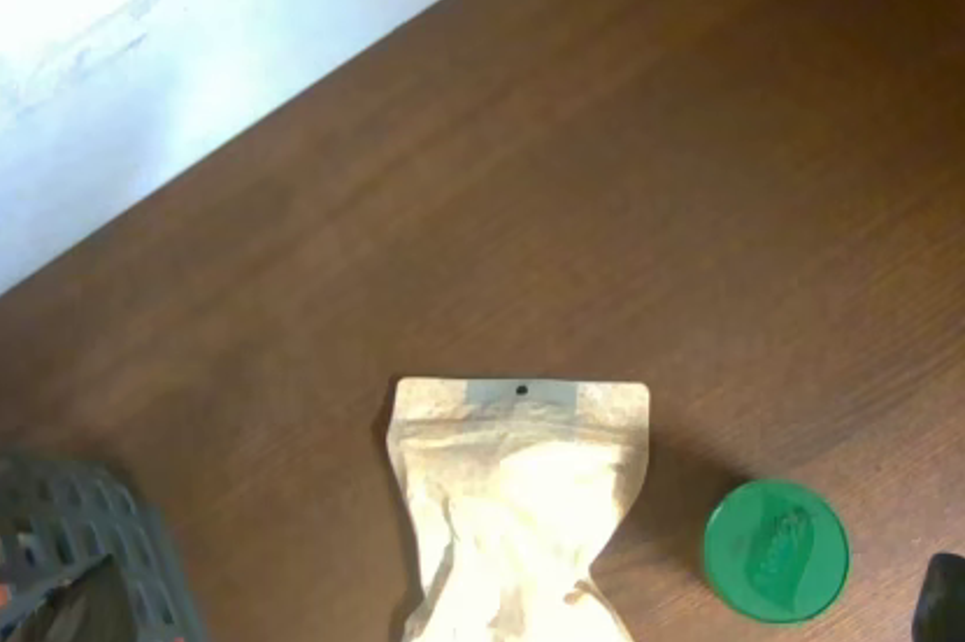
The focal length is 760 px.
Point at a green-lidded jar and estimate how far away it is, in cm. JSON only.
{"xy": [777, 554], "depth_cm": 34.7}
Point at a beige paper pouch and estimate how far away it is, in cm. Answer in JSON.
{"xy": [515, 450], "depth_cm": 43.1}
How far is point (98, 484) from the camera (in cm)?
44.4
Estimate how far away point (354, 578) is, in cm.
46.2
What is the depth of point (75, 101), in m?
0.473
